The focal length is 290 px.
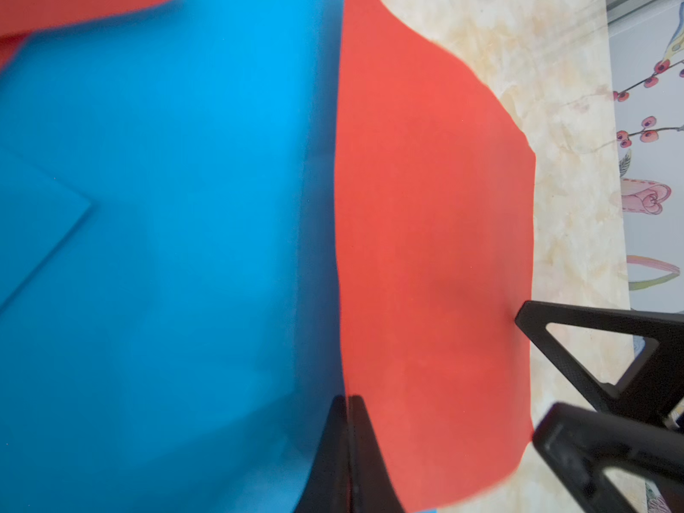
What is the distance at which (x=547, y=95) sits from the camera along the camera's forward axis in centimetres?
23.3

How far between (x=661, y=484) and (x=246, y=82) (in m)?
0.142

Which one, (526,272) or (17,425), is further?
(526,272)

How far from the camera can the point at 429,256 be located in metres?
0.136

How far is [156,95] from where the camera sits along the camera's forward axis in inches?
3.08

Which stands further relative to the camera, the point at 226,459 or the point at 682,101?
the point at 682,101

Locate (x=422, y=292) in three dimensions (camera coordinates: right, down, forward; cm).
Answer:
(3.8, 1.6, 13.4)

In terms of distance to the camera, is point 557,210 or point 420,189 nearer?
point 420,189

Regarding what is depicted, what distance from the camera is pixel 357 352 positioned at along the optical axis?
0.373ft

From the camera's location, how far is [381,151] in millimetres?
120

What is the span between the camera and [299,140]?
9.9 cm

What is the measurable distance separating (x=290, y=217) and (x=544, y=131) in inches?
9.41

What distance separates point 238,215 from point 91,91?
0.142ft

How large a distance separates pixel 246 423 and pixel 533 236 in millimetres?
218

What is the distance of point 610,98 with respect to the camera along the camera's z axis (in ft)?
1.118

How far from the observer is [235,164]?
0.088m

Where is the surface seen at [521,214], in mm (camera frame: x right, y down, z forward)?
(127, -28, 200)
